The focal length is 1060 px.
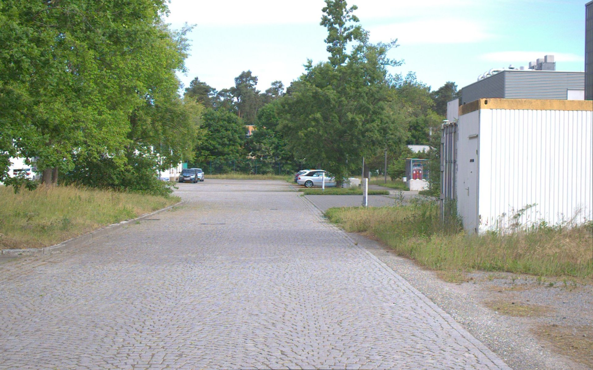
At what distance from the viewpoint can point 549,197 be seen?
759 inches

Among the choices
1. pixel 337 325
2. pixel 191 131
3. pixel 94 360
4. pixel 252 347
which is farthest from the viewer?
pixel 191 131

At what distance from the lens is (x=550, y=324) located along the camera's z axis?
34.9 ft

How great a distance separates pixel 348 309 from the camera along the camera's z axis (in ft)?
38.2

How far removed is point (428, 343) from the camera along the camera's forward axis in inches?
369

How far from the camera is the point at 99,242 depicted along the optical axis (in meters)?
23.1

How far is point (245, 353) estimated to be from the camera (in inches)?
345

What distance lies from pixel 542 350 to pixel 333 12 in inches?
2662

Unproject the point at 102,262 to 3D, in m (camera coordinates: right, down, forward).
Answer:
(-3.20, 1.35, 17.62)

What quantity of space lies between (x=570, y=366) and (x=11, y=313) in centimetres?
596

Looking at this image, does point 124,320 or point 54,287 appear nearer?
point 124,320

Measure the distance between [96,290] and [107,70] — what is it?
24419mm

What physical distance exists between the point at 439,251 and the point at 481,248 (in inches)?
27.5

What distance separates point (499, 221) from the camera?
1923 cm

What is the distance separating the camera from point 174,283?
47.0 ft

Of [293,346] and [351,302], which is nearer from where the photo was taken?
[293,346]

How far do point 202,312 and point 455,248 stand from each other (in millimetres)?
7359

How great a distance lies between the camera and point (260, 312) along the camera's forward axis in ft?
37.2

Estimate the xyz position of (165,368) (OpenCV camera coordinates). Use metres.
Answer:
(-1.00, 1.44, 8.18)

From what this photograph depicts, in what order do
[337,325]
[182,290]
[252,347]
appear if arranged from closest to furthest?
[252,347] → [337,325] → [182,290]

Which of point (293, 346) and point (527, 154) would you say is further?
point (527, 154)

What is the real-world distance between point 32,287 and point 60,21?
287 inches

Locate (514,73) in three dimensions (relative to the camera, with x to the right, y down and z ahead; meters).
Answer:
(15.85, -7.71, 76.17)
